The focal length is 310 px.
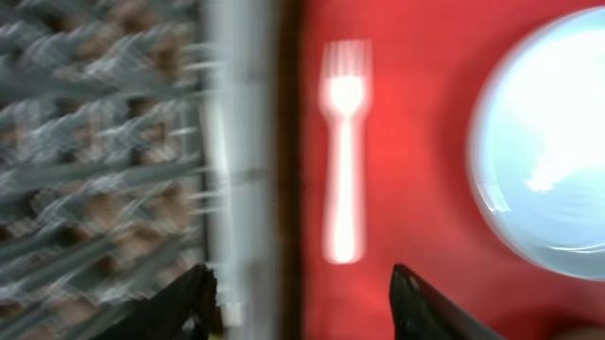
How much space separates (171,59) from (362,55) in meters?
0.13

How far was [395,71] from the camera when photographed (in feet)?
0.71

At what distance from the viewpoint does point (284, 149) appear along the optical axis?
0.728 feet

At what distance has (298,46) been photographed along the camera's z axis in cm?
21.6

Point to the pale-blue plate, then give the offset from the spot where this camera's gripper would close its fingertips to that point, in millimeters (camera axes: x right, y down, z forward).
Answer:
[549,142], offset (180, -55, 125)

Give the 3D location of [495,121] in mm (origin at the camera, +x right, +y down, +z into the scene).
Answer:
(138, -35, 218)

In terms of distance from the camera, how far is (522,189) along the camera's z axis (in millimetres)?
224

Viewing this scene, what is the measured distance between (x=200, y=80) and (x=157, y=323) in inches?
7.05

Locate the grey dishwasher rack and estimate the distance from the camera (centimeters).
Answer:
(103,161), 21.1 centimeters

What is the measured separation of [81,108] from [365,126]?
19.7cm

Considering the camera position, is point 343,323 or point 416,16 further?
point 343,323

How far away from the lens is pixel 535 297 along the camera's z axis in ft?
0.77

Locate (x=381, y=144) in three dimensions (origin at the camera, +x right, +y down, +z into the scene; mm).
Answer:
(57, -20, 223)

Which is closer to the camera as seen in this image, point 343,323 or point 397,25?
point 397,25

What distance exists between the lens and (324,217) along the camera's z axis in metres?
0.22

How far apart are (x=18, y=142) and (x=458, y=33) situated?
317 millimetres

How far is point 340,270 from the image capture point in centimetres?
23.3

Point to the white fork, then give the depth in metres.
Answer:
(345, 150), 0.217 metres

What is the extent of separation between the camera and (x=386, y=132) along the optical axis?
0.22m
